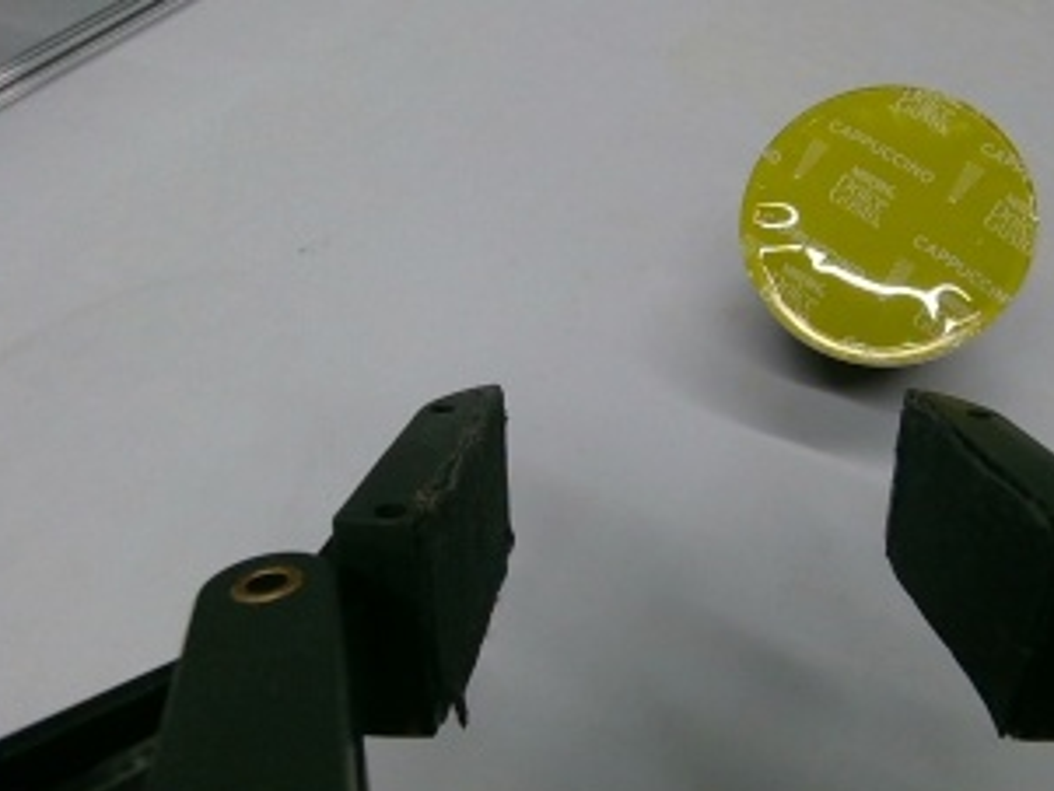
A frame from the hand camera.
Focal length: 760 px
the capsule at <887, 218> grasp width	54 millimetres
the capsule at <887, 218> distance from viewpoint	138 millimetres
